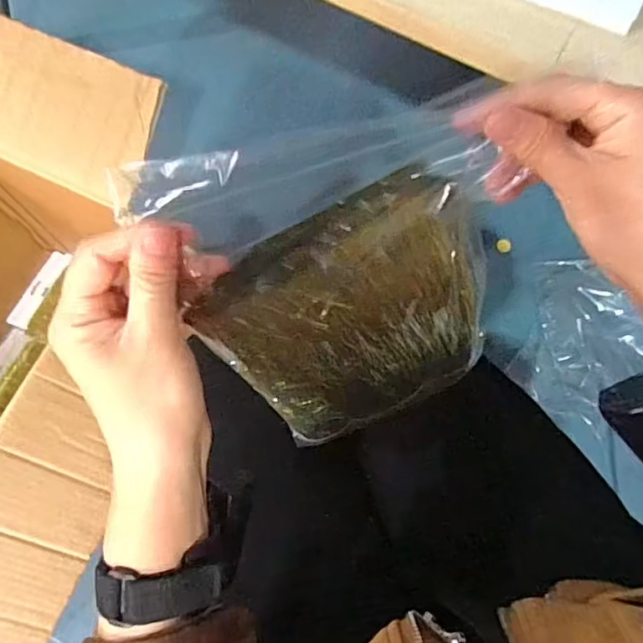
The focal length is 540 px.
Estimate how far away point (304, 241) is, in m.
0.319
